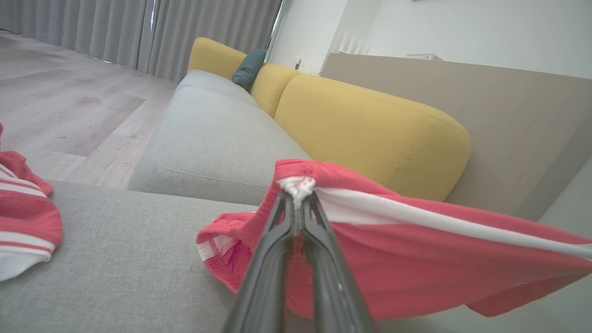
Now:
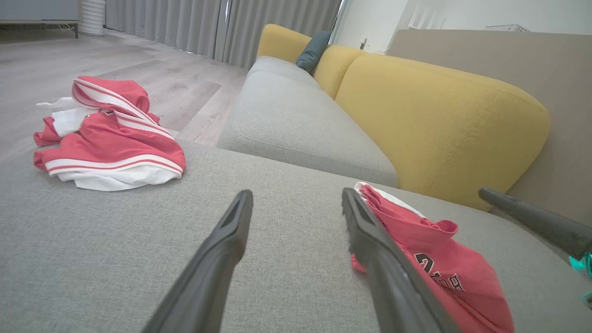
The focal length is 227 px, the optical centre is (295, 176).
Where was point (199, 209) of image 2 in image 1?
[76, 318]
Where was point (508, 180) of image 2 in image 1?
[440, 196]
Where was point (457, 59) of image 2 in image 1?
[384, 83]
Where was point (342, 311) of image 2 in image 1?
out of view
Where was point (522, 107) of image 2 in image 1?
[449, 131]
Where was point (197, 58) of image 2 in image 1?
[116, 69]
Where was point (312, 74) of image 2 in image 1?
[249, 91]
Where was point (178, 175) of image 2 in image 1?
[45, 256]
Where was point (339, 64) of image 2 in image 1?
[276, 83]
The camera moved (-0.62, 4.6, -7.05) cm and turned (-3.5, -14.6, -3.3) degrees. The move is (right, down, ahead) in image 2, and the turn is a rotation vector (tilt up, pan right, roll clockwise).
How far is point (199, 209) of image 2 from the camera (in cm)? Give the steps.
In image 1: (76, 318)
Lens distortion: too large to triangulate
Depth ~ 26.6 cm
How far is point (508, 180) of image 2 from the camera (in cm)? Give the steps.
In image 1: (440, 196)
Lens distortion: too large to triangulate
Depth ~ 66.9 cm
